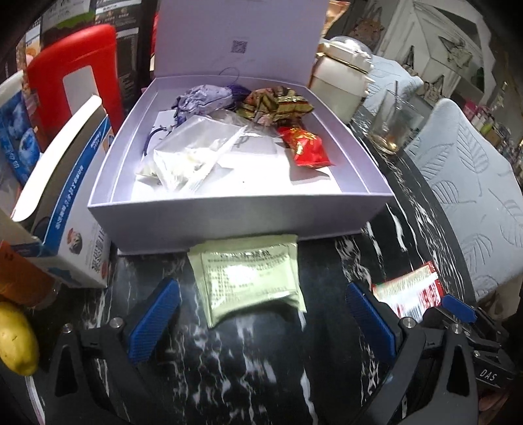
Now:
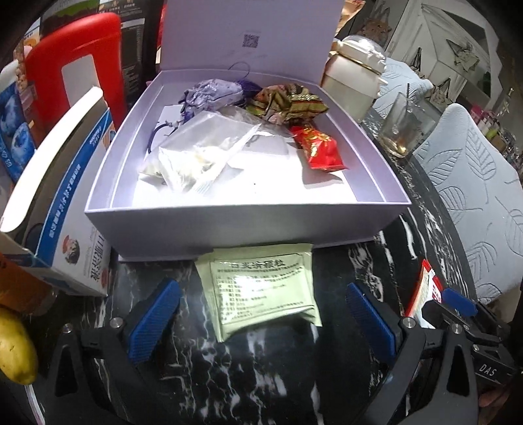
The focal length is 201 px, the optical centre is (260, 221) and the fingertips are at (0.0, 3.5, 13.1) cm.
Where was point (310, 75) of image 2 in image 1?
[298, 77]
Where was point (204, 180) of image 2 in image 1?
[195, 179]
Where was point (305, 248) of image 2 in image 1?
[291, 239]
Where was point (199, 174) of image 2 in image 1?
[191, 174]
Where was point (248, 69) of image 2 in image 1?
[238, 74]
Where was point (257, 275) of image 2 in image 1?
[245, 264]
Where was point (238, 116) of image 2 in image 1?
[228, 119]
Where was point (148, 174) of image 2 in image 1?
[145, 175]
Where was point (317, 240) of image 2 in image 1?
[303, 232]
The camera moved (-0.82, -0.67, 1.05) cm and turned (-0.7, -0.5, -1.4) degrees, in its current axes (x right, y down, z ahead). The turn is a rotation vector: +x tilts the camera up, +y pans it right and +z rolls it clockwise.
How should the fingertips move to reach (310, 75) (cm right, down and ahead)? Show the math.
In image 1: (298, 77)
Lens distortion: too large to triangulate
Depth by eye ≈ 22.4 cm
Right of the camera ≈ 7.1 cm
Down from the camera ≈ -20.8 cm
Offset = (right, down, depth) - fingertips = (7.1, -20.8, 22.4) - (0.0, 3.5, 13.1) = (7.1, -24.3, 9.3) cm
Would closing now pinch that exact spot? no
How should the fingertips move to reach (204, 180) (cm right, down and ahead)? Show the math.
In image 1: (195, 179)
Lens distortion: small
With the camera's turn undone = (195, 179) rotated by (0.7, 0.5, 1.4) degrees = (198, 175)
Shift in x = 198 - 204 = -6 px, too small to triangulate
Depth by eye ≈ 14.1 cm
Right of the camera ≈ -4.1 cm
Down from the camera ≈ -2.9 cm
Offset = (right, down, depth) - fingertips = (-4.1, -2.9, 14.1) - (0.0, 3.5, 13.1) = (-4.1, -6.4, 1.0) cm
Would closing now pinch that exact spot? no
